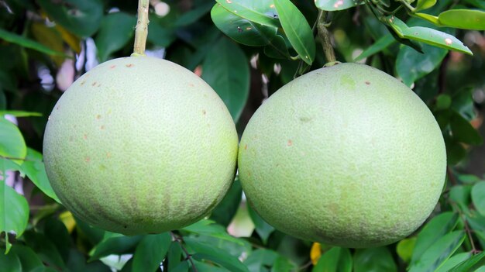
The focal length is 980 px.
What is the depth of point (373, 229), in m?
0.687
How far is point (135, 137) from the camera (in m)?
0.678
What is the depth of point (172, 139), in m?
0.685
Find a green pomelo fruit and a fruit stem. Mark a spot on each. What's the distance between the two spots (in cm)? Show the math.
Green pomelo fruit: at (343, 158), depth ≈ 66.7 cm
Fruit stem: at (325, 36), depth ≈ 75.3 cm
Gap in the image plane ≈ 9.2 cm
Depth gap = 75.3 − 66.7 = 8.6 cm
Straight-line distance = √(gap in the image plane² + depth gap²) = √(9.2² + 8.6²) = 12.6 cm
